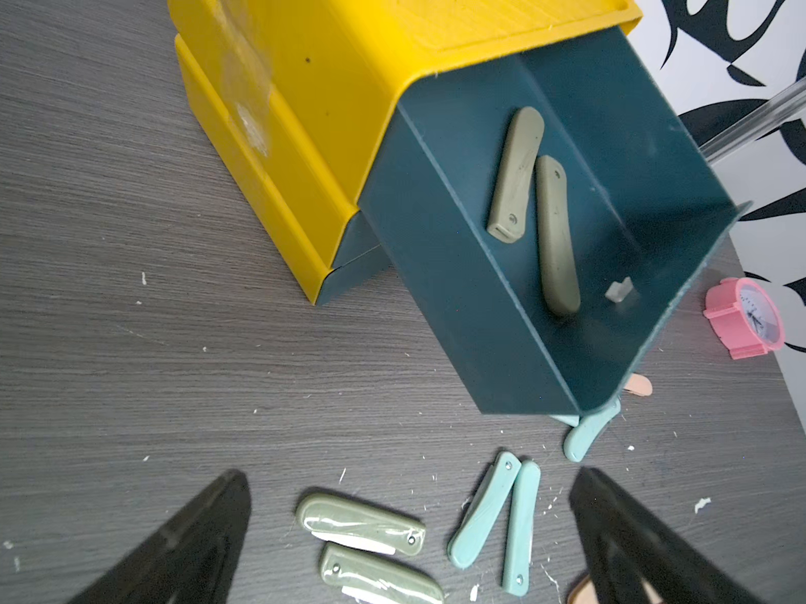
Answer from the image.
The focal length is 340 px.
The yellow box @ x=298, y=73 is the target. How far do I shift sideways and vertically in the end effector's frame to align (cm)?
left by 4.6 centimetres / up by 10.1 centimetres
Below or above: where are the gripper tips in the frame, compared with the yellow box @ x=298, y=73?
below
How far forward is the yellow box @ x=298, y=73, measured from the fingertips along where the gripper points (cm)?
about 11.1 centimetres
